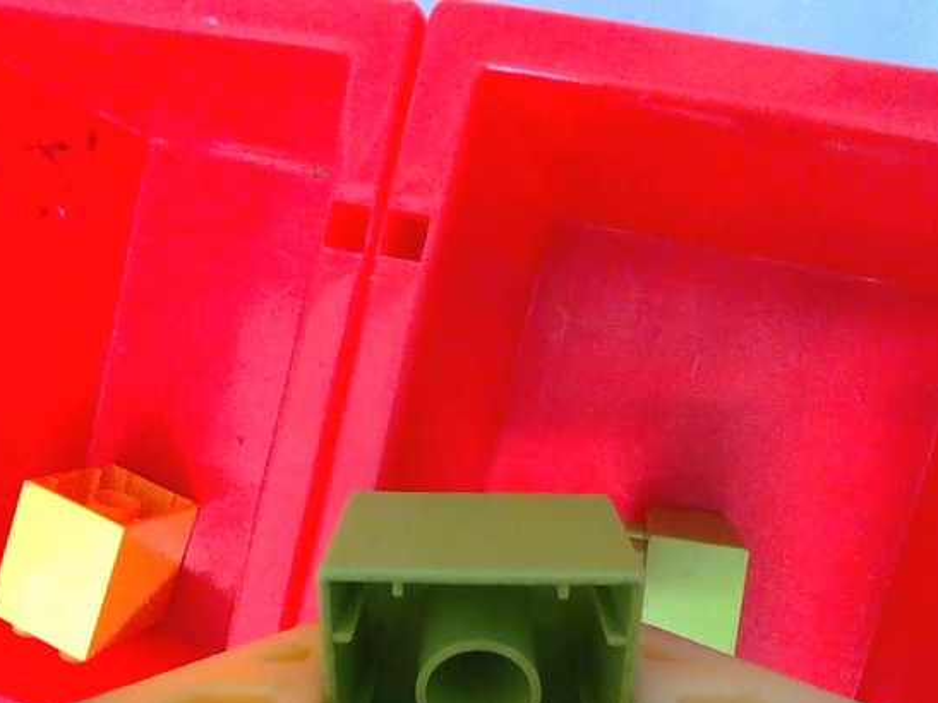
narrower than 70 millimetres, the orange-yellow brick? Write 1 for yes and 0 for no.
1
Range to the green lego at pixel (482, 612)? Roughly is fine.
73 millimetres
